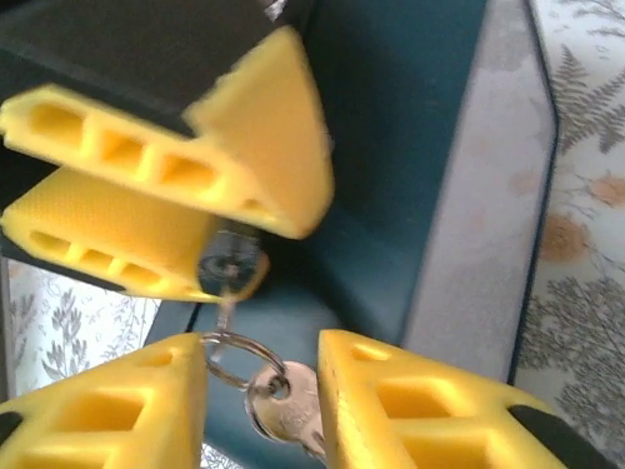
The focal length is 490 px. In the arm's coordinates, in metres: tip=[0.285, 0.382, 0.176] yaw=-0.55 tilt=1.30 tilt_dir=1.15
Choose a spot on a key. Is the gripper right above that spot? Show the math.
Key: pixel (281, 405)
Where the gripper would land: (300, 394)
Offset right in the image ≈ -0.005 m
Offset up in the image ≈ -0.002 m
Image right, in the arm's axes = (cos(yaw), sin(yaw)) = (cos(-0.55), sin(-0.55)) = (0.853, -0.523)
Image up, in the arm's axes = (-sin(yaw), cos(yaw)) = (0.523, 0.853)
Move = offset right * image right + offset up * image up = -0.005 * (0.853, -0.523) + (-0.002) * (0.523, 0.853) = (-0.005, 0.001) m
New position = tip + move = (0.285, 0.382) + (-0.005, 0.001) = (0.280, 0.383) m
Length of the move = sqrt((-0.005)^2 + 0.001^2) = 0.005 m
Lined up (within 0.02 m)? 0.005 < 0.02, so yes
